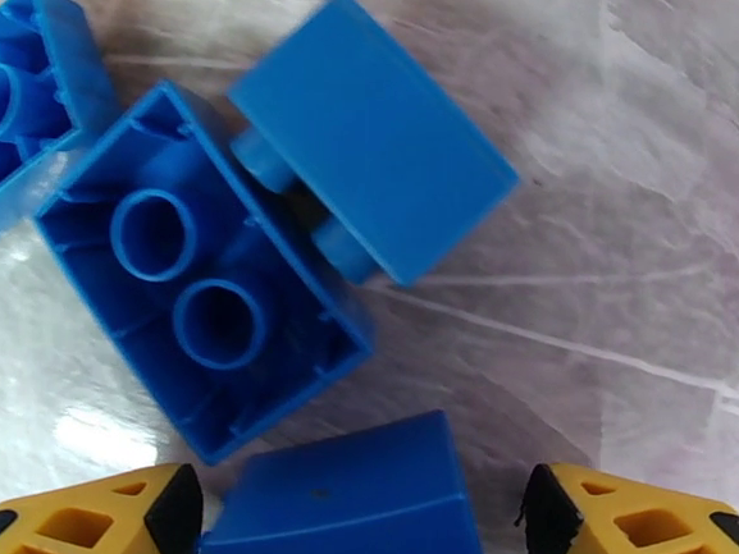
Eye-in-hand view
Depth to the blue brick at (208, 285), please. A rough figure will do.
73 millimeters
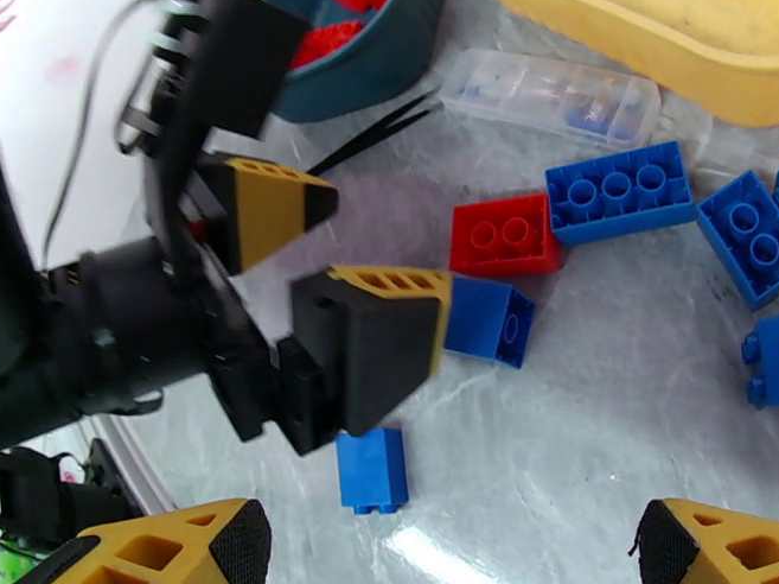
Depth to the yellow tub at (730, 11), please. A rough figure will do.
217 millimeters
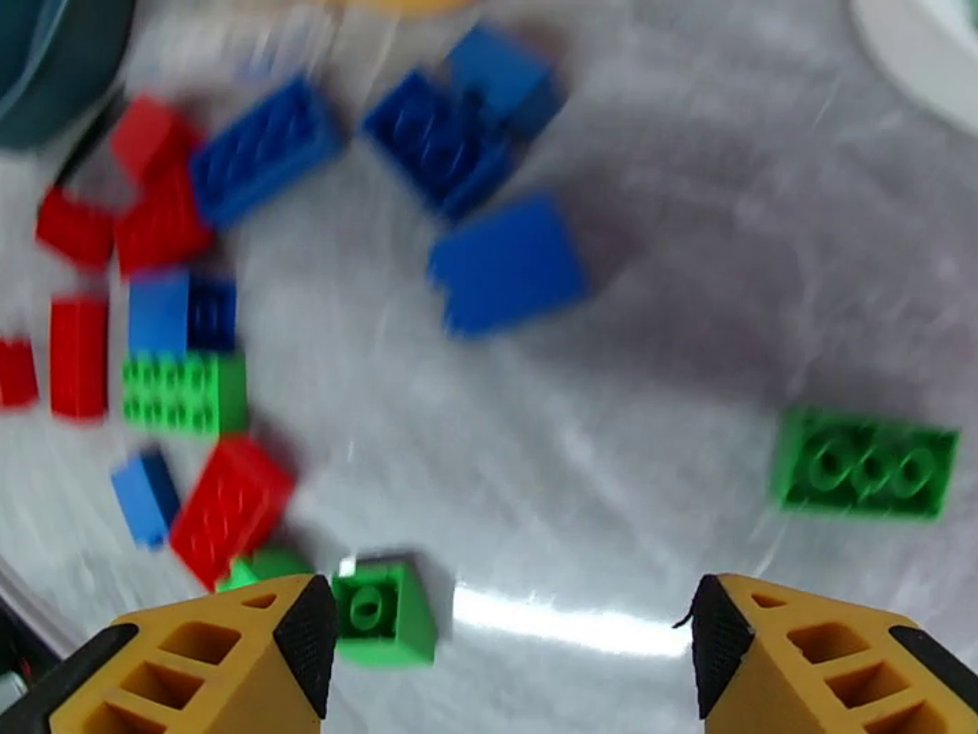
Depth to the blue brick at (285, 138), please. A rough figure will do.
198 millimeters
